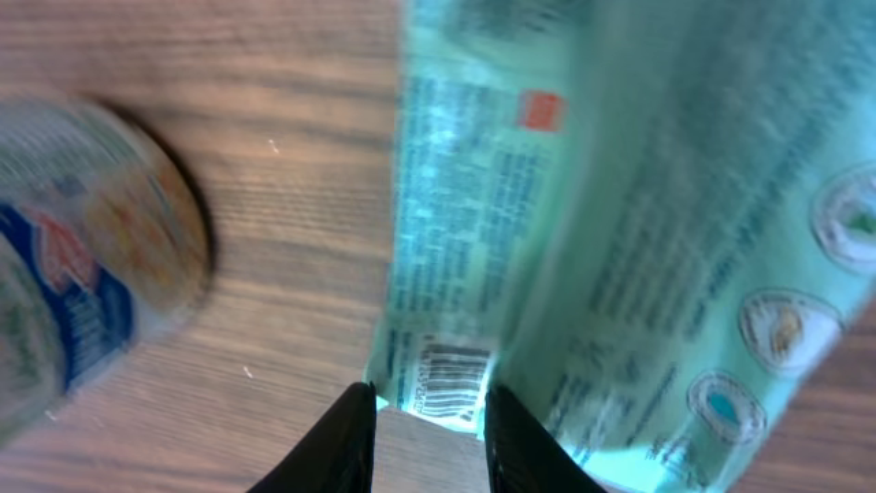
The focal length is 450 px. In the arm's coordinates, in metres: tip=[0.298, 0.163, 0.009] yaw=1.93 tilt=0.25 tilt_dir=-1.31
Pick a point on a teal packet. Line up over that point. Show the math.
Teal packet: pixel (634, 266)
Going straight down, the gripper lands at: (448, 365)
Offset right in the image ≈ 0.038 m
Offset up in the image ≈ 0.031 m
Image right, in the arm's axes = (cos(yaw), sin(yaw)) = (cos(1.93), sin(1.93)) = (-0.352, 0.936)
Image up, in the arm's axes = (-sin(yaw), cos(yaw)) = (-0.936, -0.352)
Move = offset right × image right + offset up × image up = 0.038 × (-0.352, 0.936) + 0.031 × (-0.936, -0.352) = (-0.042, 0.025) m
New position = tip + move = (0.298, 0.163) + (-0.042, 0.025) = (0.256, 0.188) m
Length of the move = √((-0.042)² + 0.025²) = 0.049 m
Lined up to begin with (within 0.02 m)? 0.049 ≥ 0.02, so no
